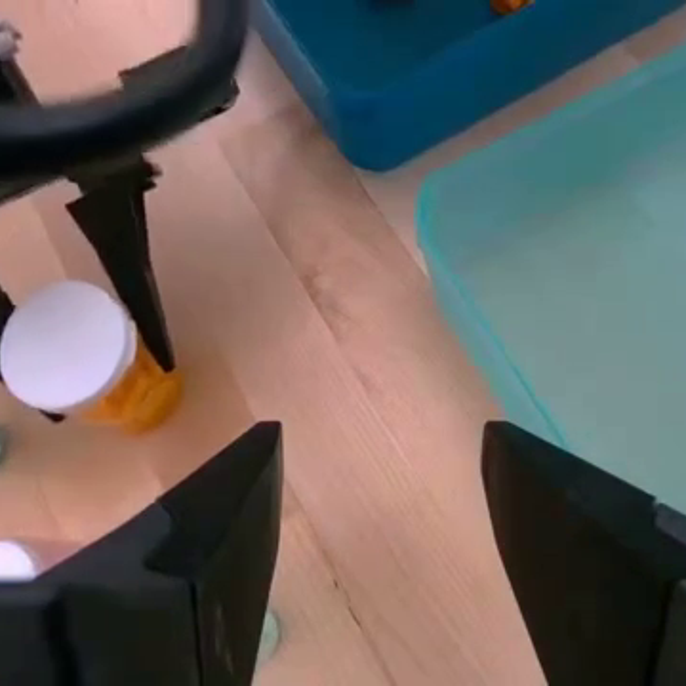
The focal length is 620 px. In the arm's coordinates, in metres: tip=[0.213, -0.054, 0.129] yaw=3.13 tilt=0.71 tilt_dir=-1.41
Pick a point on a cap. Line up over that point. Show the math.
Cap: at (69, 347)
Where the gripper would land: (399, 508)
Error right in the image ≈ -0.102 m
Error up in the image ≈ 0.046 m
Image right, in the arm's axes = (cos(yaw), sin(yaw)) = (cos(3.13), sin(3.13)) = (-1.000, 0.012)
Image up, in the arm's axes = (-sin(yaw), cos(yaw)) = (-0.012, -1.000)
Move = error right × image right + error up × image up = -0.102 × (-1.000, 0.012) + 0.046 × (-0.012, -1.000) = (0.101, -0.047) m
Target = tip + move = (0.213, -0.054) + (0.101, -0.047) = (0.314, -0.101) m
Distance to move = √(0.101² + (-0.047)²) = 0.111 m
Already lined up (within 0.02 m)? 0.111 ≥ 0.02, so no
